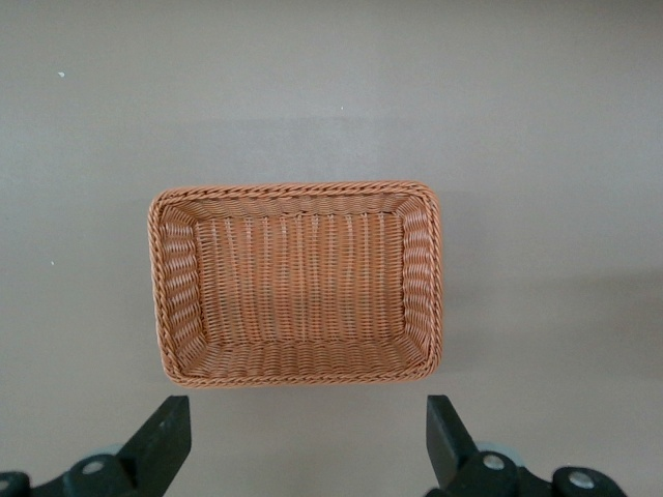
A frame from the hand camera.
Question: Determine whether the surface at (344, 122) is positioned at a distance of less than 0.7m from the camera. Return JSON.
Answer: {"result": true}

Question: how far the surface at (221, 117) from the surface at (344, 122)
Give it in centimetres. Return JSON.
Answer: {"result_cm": 15.8}

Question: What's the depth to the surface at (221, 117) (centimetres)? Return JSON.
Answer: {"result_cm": 51.2}

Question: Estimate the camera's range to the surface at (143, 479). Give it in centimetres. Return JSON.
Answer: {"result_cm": 11.4}

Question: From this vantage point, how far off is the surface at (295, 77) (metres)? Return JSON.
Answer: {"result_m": 0.508}

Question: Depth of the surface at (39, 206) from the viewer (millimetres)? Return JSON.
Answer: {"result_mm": 520}

